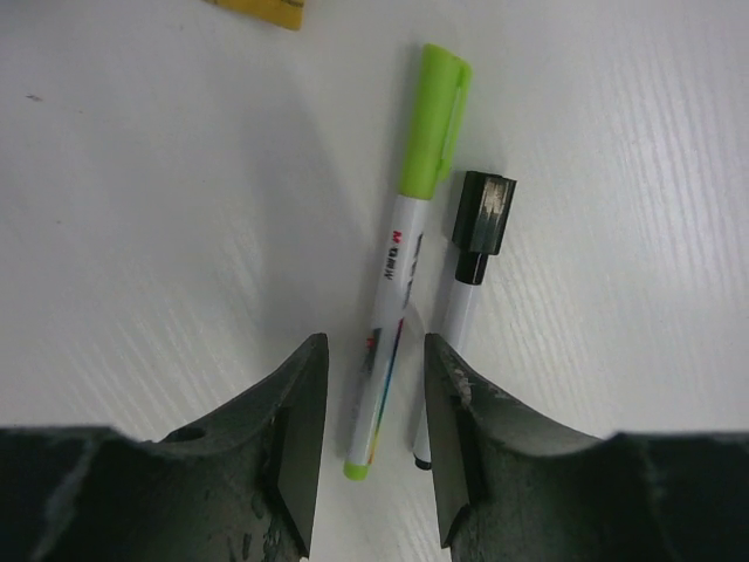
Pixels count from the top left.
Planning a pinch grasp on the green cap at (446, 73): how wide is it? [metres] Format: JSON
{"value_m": 0.013}
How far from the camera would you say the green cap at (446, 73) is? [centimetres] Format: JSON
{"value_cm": 12.3}
